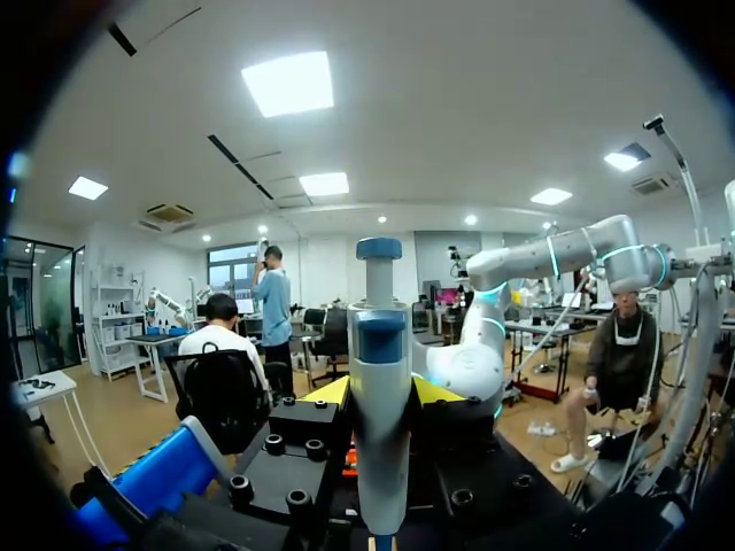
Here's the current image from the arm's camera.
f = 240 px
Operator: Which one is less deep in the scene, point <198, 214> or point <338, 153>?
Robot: point <338, 153>
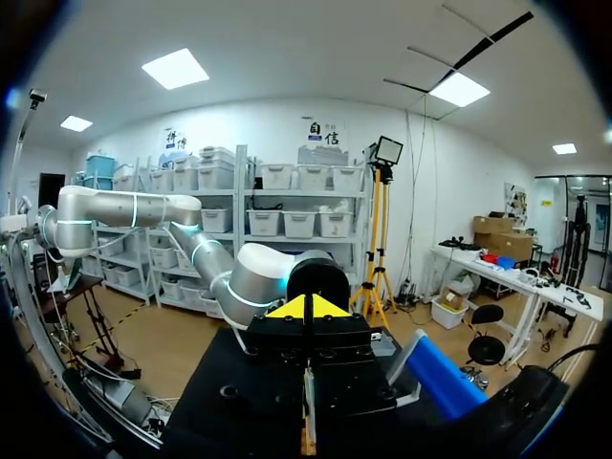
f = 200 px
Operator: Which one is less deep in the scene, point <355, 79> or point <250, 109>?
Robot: point <355, 79>
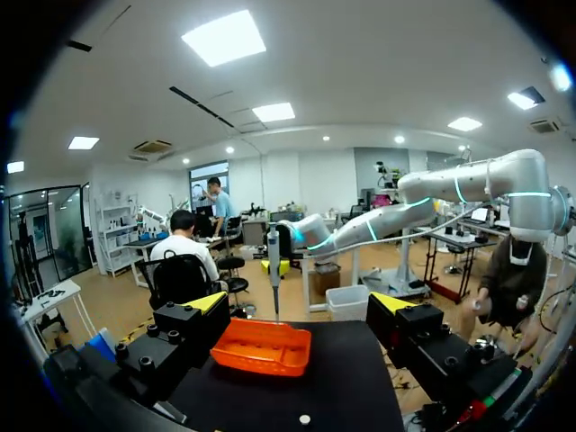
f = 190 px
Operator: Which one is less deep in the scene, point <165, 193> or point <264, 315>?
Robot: point <264, 315>
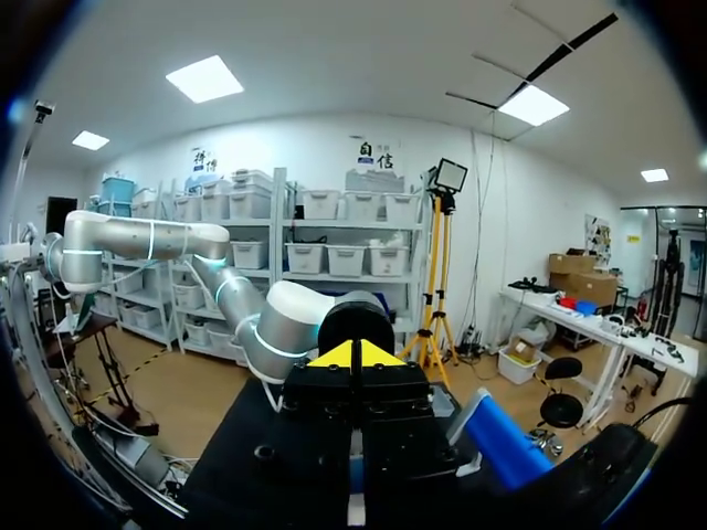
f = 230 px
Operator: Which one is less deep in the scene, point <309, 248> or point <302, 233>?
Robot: point <309, 248>
